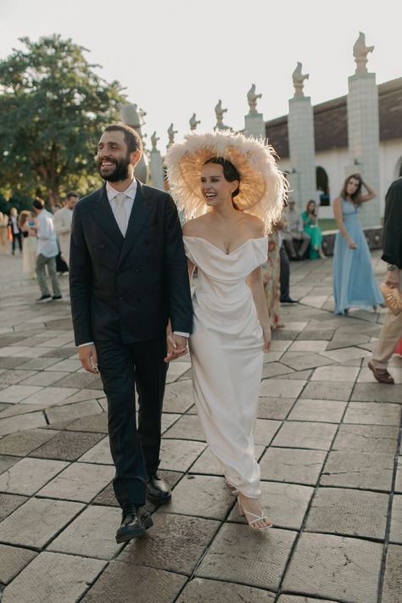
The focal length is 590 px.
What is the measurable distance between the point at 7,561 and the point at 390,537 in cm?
190

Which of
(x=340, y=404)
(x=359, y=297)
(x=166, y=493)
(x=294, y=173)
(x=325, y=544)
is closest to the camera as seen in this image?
(x=325, y=544)

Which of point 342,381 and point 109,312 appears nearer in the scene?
point 109,312

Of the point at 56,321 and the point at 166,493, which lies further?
the point at 56,321

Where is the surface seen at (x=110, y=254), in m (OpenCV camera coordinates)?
(-0.46, -0.24, 3.05)

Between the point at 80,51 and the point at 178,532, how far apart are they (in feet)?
114

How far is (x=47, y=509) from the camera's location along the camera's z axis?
344 cm

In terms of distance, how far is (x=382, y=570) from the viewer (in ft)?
8.72

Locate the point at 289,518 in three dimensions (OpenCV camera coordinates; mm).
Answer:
(469, 1150, 3143)

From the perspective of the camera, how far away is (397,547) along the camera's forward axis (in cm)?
282

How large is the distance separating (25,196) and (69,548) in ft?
144

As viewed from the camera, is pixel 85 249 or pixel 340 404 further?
pixel 340 404

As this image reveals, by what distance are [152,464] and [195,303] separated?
3.30 ft

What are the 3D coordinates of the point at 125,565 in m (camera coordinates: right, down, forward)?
(-0.36, 1.26, 2.84)

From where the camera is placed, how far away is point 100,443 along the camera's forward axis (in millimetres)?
4359

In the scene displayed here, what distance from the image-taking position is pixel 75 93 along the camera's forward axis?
32.1 m

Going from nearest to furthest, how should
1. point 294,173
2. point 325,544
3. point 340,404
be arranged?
point 325,544
point 340,404
point 294,173

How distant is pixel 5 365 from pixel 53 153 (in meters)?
29.4

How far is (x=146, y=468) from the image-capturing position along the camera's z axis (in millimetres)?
3463

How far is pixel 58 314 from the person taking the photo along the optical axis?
33.5ft

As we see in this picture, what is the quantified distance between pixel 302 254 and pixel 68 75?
883 inches

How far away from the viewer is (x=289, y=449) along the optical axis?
4.00 meters

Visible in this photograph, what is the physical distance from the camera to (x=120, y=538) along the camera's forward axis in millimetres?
2906
